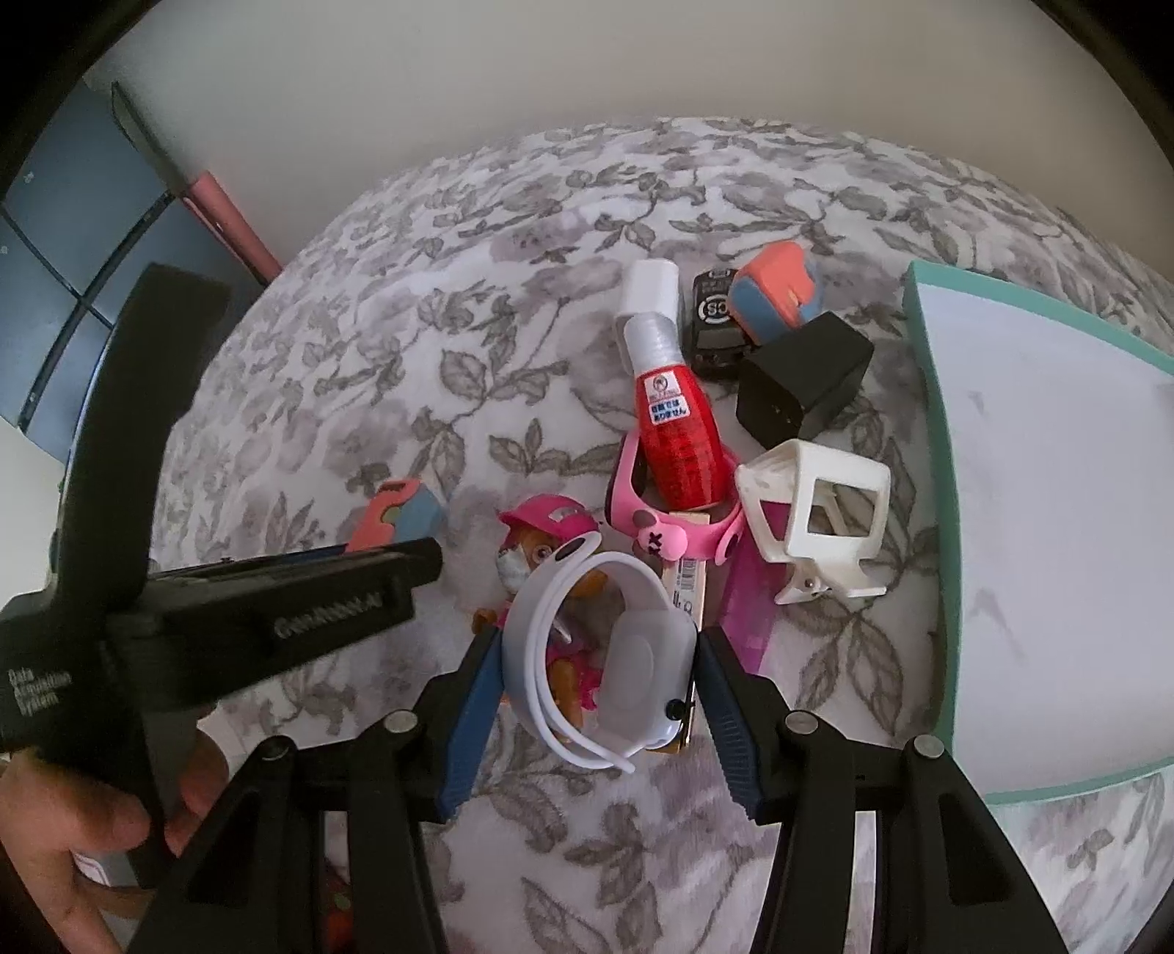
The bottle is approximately 1 in in width.
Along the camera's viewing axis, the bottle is 6 in out.
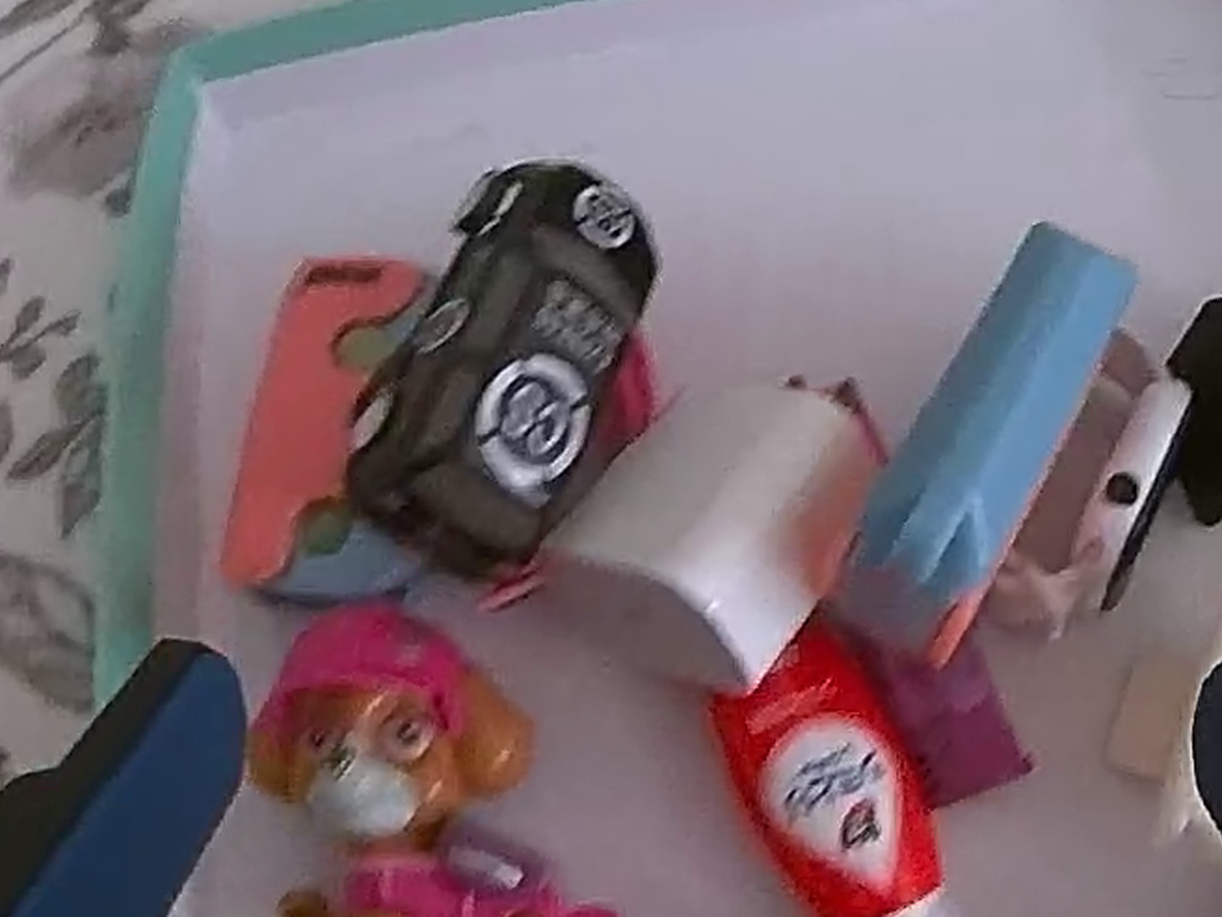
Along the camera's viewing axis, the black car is 6 in out.
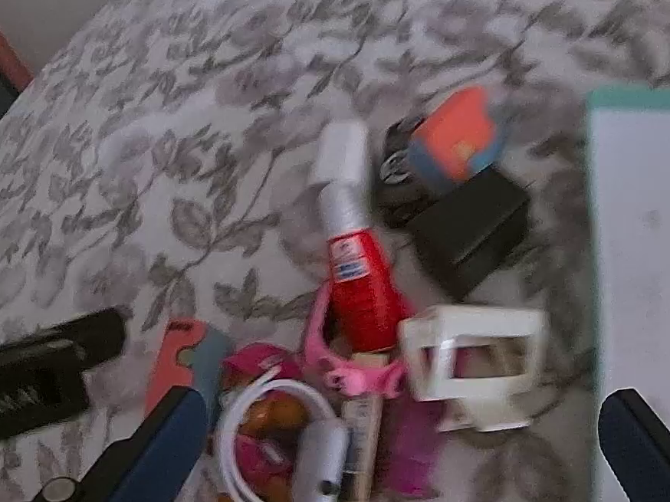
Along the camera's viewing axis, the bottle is 8 in out.
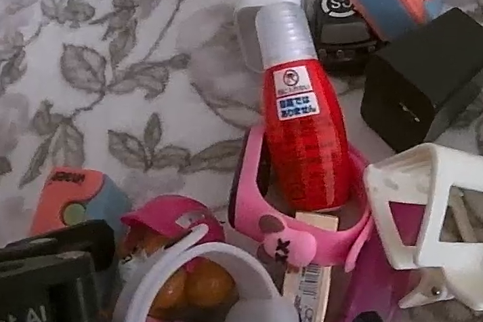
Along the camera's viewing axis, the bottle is 5 in out.
